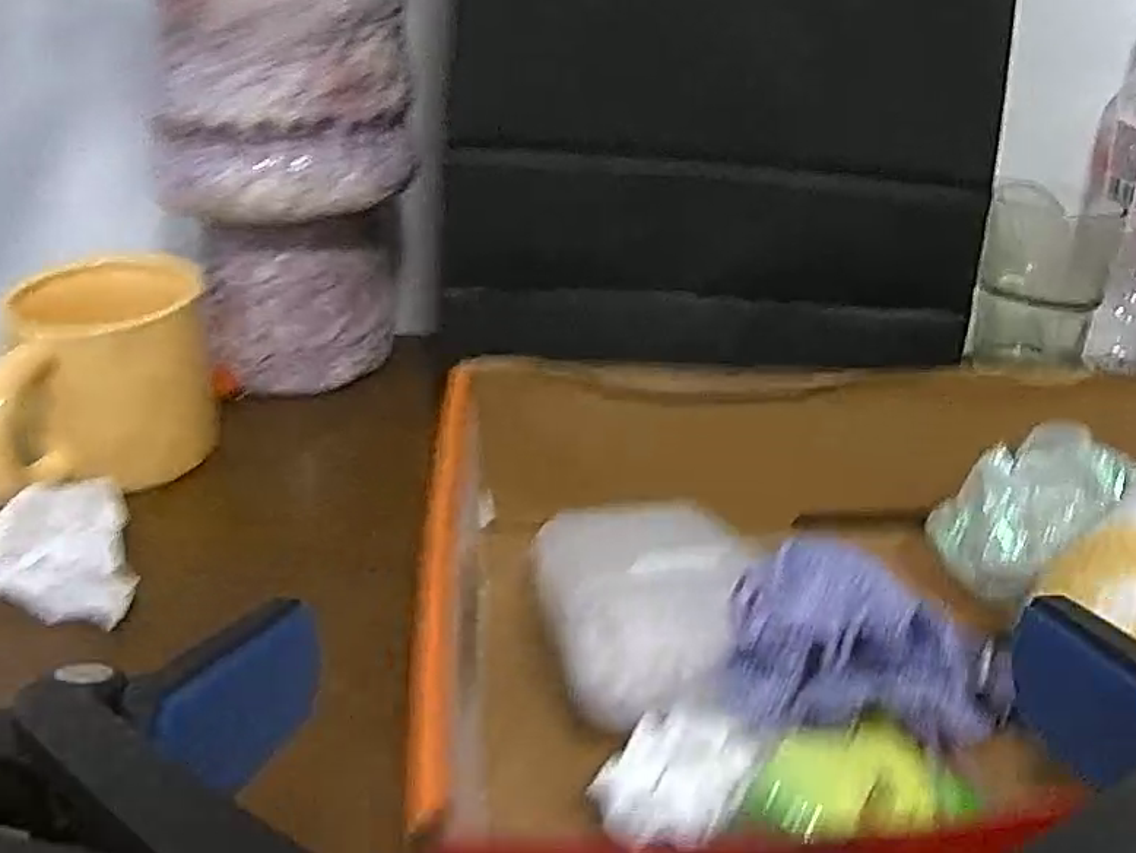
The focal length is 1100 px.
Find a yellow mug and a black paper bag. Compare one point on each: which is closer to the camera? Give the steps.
Yellow mug: at (95, 374), depth ≈ 39.7 cm
Black paper bag: at (732, 46), depth ≈ 47.0 cm
Compare the depths: 39.7 < 47.0
Answer: yellow mug
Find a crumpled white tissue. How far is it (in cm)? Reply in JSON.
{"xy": [9, 552], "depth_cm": 34.5}
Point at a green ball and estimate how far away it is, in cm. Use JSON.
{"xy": [850, 786], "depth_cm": 25.6}
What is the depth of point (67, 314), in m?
0.446
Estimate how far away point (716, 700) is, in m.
0.278
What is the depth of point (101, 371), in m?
0.397
